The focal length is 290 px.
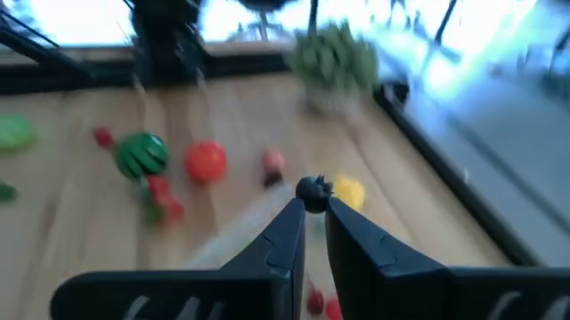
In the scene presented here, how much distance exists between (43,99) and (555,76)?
11.346ft

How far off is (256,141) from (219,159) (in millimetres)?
90

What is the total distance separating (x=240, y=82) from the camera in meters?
0.56

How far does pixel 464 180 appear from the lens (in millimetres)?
416

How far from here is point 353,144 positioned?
46.2 cm

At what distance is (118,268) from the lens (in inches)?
11.69

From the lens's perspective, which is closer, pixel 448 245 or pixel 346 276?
pixel 346 276

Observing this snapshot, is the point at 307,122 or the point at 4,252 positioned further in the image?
the point at 307,122

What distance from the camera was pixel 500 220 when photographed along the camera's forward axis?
370 millimetres

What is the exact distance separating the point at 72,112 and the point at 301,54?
37.9 centimetres

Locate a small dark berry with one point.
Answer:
(311, 188)

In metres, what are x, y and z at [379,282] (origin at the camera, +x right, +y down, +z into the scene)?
(0.018, 0.024, 0.057)

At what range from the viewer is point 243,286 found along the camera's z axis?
0.113 feet

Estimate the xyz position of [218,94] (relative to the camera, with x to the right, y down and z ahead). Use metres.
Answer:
(-0.127, -0.123, 0.529)

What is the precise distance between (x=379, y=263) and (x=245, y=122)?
1.434 ft

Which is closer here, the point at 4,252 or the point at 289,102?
the point at 4,252

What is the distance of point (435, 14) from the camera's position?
9.693ft

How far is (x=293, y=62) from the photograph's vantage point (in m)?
0.46
